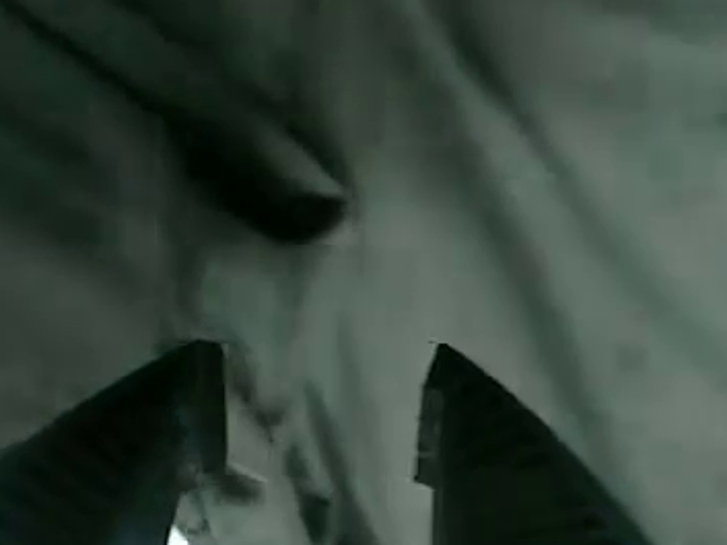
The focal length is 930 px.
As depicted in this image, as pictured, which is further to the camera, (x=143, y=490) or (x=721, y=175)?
(x=721, y=175)

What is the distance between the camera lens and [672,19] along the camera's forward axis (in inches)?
6.13

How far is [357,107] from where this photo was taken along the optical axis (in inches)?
6.16

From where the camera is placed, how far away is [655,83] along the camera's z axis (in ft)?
0.52

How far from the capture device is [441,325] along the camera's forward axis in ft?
0.56

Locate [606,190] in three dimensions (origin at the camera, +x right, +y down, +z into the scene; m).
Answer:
(0.042, -0.014, 0.165)

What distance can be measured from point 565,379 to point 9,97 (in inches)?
4.37

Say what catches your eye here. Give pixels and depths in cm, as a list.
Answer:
- green fabric (563, 101): 15.9 cm

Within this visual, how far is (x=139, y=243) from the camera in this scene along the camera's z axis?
0.16 meters

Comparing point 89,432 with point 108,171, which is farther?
point 108,171

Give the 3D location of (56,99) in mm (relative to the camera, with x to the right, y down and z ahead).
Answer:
(-50, -28, 148)

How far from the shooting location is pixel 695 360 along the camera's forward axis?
178 mm

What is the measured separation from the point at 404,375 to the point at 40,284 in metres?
0.07

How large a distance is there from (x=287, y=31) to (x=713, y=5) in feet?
0.23

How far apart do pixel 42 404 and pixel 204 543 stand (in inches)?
1.72

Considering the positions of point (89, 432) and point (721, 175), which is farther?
point (721, 175)

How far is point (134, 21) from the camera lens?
145 millimetres

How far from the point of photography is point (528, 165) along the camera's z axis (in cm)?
16.2
